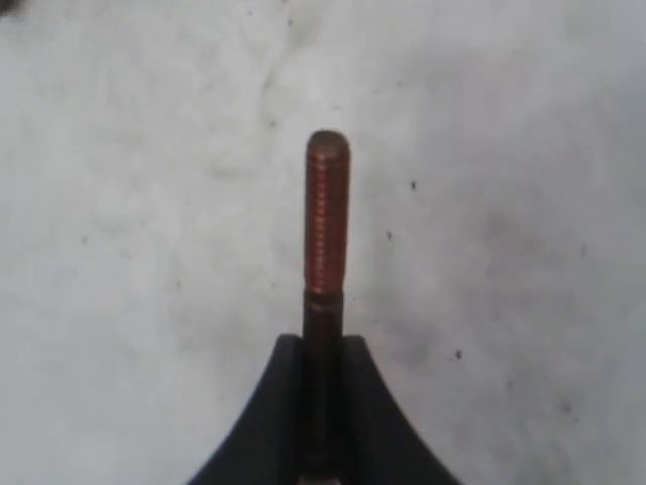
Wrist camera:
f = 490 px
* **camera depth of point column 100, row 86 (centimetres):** 13.0
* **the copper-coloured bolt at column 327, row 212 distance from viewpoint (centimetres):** 9.3
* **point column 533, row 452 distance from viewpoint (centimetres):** 16.0
